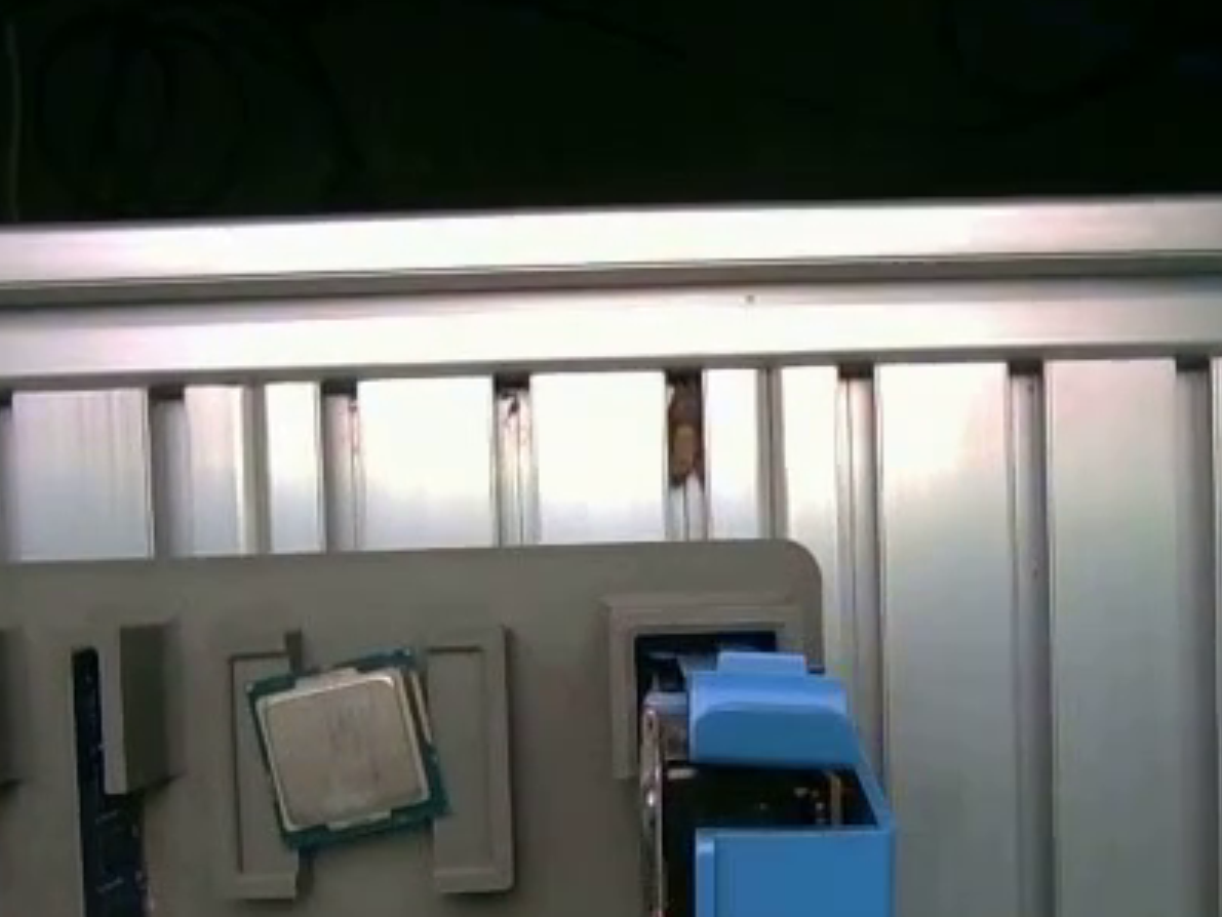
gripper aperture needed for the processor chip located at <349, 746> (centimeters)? 3.5 cm.
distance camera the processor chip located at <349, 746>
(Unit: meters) 0.262 m.
